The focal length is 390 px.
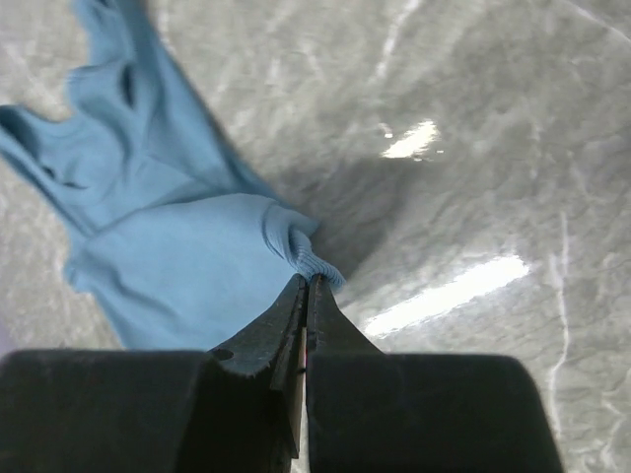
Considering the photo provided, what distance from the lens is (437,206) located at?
0.216 m

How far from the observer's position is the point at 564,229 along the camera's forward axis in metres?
0.186

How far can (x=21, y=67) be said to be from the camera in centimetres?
40.8

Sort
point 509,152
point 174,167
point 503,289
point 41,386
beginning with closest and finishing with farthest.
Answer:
1. point 41,386
2. point 509,152
3. point 503,289
4. point 174,167

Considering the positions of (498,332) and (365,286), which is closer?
(498,332)

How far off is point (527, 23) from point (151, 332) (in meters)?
0.393

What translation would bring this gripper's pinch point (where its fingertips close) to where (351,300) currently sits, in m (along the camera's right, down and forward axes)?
(0.024, 0.026, 0.118)

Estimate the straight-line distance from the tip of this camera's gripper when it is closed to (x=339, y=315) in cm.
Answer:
5.1

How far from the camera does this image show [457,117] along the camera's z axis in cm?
19.6

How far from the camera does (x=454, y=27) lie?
0.185 meters

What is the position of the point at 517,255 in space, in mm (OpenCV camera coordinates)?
(101, 11, 201)

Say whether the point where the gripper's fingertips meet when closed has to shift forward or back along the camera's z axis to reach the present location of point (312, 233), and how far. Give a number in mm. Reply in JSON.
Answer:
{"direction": "forward", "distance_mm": 111}

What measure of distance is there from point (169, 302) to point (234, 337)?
12.22 inches

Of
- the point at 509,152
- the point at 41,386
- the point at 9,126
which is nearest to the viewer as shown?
the point at 41,386

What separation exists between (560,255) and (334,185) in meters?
0.131

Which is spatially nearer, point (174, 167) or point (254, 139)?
point (254, 139)

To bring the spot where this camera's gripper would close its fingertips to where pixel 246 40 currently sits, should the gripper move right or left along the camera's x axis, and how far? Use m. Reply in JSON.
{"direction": "left", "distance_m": 0.044}

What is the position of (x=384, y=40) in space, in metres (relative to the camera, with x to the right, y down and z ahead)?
(0.032, -0.103, 0.204)

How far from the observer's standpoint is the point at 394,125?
21.5 cm

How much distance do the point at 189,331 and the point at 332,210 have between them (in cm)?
20.6

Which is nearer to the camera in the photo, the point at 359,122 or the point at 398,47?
the point at 398,47

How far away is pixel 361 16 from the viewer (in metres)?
0.206

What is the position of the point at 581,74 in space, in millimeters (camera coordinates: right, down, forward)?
(111, -69, 165)

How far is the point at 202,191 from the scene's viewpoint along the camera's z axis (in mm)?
308

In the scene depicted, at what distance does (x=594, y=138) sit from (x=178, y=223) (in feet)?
0.921

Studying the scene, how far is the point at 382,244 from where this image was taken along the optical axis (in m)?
0.242

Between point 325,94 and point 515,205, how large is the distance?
12.3 centimetres
